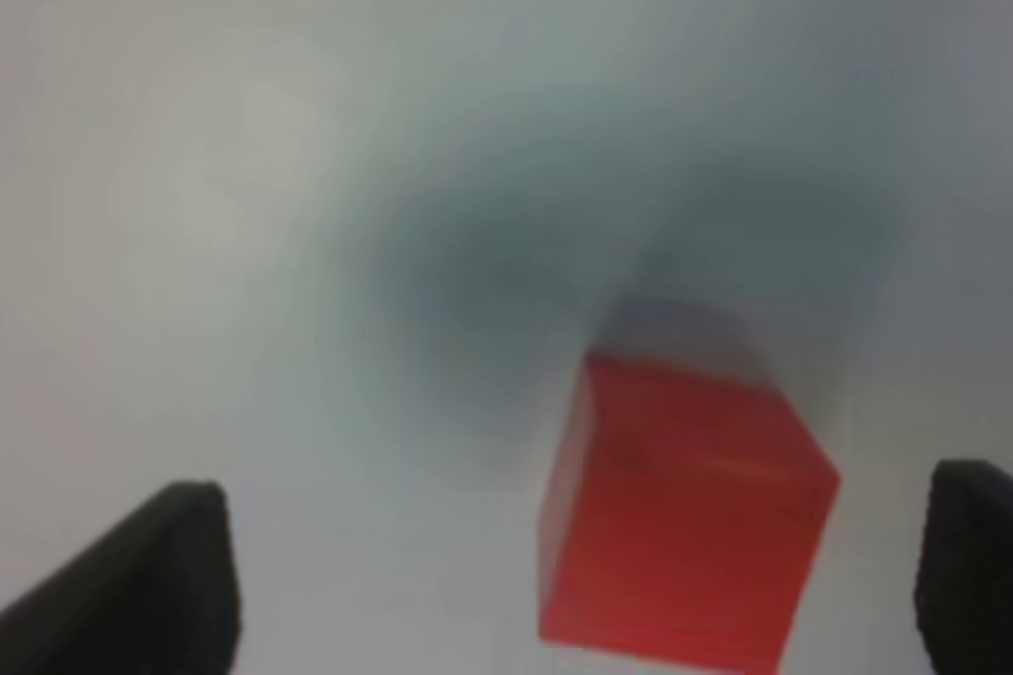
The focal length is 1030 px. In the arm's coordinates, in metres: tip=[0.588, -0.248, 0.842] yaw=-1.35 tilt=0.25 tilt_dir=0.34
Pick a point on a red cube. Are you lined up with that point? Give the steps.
Red cube: pixel (691, 532)
Spot straight below the gripper: (542, 368)
Error right in the image ≈ 0.023 m
Error up in the image ≈ -0.016 m
Image right, in the arm's axes = (cos(yaw), sin(yaw)) = (cos(-1.35), sin(-1.35)) = (0.219, -0.976)
Image up, in the arm's axes = (-sin(yaw), cos(yaw)) = (0.976, 0.219)
Move = error right * image right + error up * image up = 0.023 * (0.219, -0.976) + (-0.016) * (0.976, 0.219) = (-0.011, -0.026) m
Goal = tip + move = (0.588, -0.248) + (-0.011, -0.026) = (0.577, -0.274) m
Distance to move = sqrt((-0.011)^2 + (-0.026)^2) = 0.028 m
Lined up (within 0.02 m)? 0.028 >= 0.02, so no
